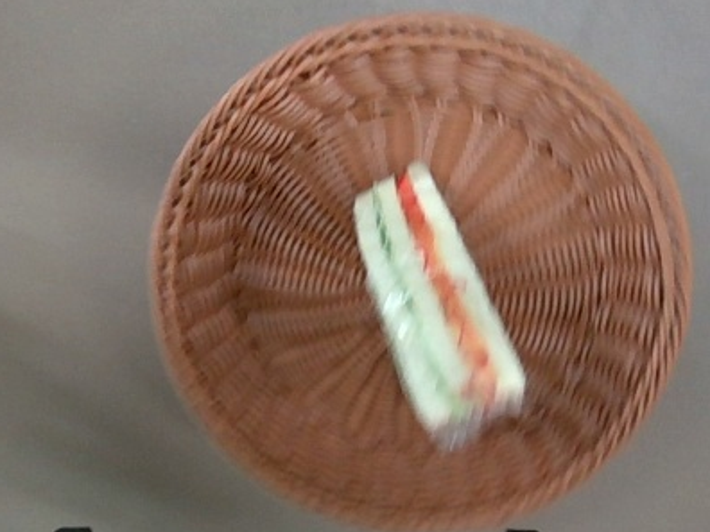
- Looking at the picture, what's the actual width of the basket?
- 28.8 cm.
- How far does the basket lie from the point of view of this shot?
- 42.9 cm.
